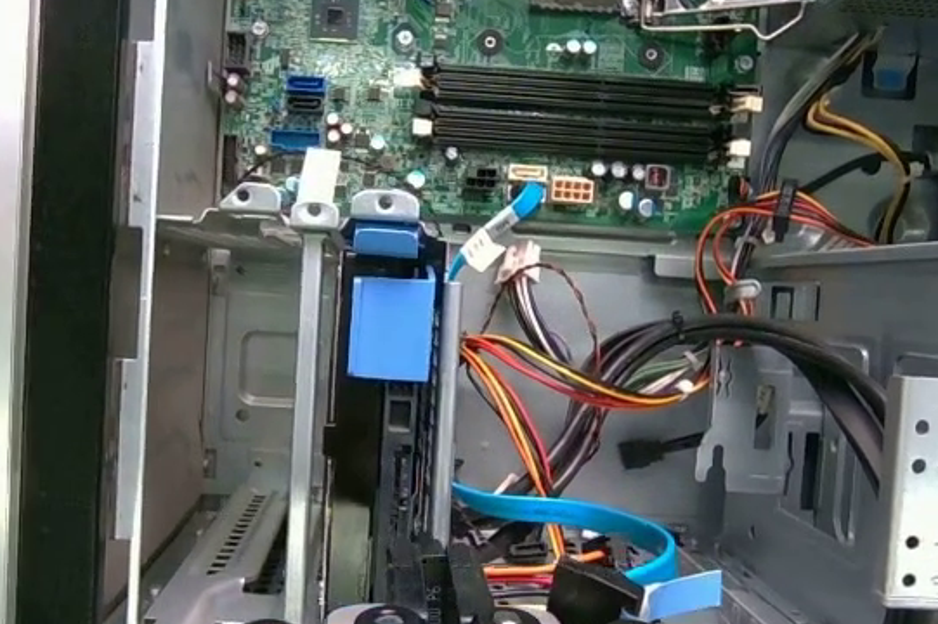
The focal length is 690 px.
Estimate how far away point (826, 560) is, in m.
0.251
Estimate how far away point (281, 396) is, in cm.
33.2
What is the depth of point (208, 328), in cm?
32.9
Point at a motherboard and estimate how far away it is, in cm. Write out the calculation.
Position in the image: (437, 32)
Endpoints: (227, 44), (757, 59)
Size in pixels = sqrt((757 - 227)**2 + (59 - 44)**2) = 530 px
Physical size ~ 24.3 cm
Depth = focal length * physical size / size in pixels = 690 * 24.3 / 530 = 31.6 cm
